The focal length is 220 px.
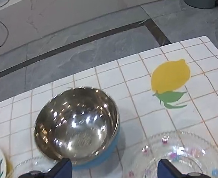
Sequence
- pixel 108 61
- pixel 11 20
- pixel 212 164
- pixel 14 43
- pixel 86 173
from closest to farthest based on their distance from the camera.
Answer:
pixel 212 164 < pixel 86 173 < pixel 108 61 < pixel 11 20 < pixel 14 43

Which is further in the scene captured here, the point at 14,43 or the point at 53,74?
the point at 14,43

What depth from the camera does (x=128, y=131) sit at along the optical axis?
0.359m

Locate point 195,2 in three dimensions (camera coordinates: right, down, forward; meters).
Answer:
(0.543, -0.561, 1.284)

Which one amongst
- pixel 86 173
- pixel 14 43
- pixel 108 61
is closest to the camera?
pixel 86 173

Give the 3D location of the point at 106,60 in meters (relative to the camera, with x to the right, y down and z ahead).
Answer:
(-0.014, -0.144, 1.116)

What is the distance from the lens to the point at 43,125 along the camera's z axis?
327 mm

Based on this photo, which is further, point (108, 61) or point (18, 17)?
point (18, 17)

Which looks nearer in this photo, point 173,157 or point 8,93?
point 173,157

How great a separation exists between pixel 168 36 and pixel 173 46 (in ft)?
2.359

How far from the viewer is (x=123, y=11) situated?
1422 mm

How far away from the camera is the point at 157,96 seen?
39.1 centimetres

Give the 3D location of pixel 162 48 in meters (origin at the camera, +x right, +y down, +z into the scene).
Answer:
(0.117, -0.090, 0.479)

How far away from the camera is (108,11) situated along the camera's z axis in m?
1.407

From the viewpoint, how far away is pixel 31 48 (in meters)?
1.372

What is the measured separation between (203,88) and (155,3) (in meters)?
1.186

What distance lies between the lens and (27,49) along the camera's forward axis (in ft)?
4.515

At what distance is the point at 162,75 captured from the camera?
422 mm

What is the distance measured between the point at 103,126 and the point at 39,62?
3.361ft

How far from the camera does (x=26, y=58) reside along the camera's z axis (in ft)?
4.282

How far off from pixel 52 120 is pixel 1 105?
0.212 metres

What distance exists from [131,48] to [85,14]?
448mm
